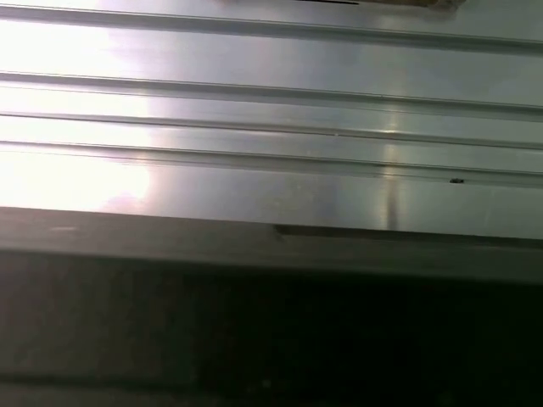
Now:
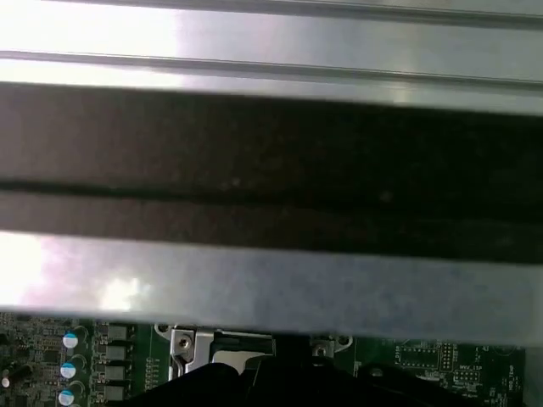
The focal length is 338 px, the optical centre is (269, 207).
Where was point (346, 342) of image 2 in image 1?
hidden
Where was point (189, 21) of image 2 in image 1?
[187, 44]
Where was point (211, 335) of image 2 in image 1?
hidden
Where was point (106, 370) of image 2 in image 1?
out of view
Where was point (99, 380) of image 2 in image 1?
out of view
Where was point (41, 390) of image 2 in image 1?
out of view
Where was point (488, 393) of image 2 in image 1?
out of view
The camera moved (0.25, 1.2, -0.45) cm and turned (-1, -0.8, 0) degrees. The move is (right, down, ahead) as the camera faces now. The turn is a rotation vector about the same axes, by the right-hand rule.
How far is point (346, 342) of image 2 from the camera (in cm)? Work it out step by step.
Match in image 1: hidden, so can't triangulate
Depth by eye ≈ 17.5 cm
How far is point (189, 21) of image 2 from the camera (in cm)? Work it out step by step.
Match in image 1: (187, 44)
Lens distortion: small
With the camera's turn undone = (187, 44) rotated by (1, 0.8, 0) degrees = (191, 37)
Shift in y = 37 - 21 = 16 px
Pixels from centre = 37 - 207 = -170 px
Depth = (focal length · move down - pixels from centre · move ahead) / shift = (338 · 1.2 - (-170) · (-0.45)) / 16 = (405.6 - 76.5) / 16 = 329.1 / 16 = 20.6 cm
